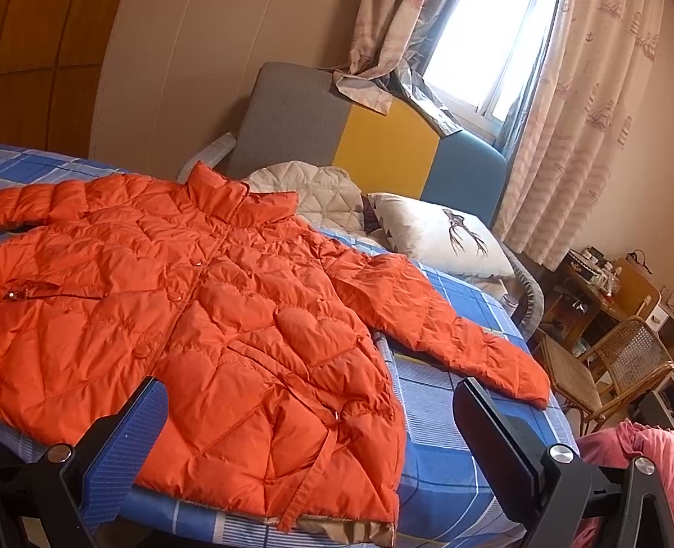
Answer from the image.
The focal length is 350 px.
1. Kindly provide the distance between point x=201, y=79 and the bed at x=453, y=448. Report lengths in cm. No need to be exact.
172 centimeters
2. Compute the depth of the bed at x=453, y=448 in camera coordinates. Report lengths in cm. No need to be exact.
37 centimeters
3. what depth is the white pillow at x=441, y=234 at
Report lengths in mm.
1076 millimeters
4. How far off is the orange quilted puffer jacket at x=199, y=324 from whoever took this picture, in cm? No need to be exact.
33 centimeters
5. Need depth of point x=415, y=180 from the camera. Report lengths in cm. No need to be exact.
135 centimeters
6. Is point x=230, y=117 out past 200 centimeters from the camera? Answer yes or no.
No
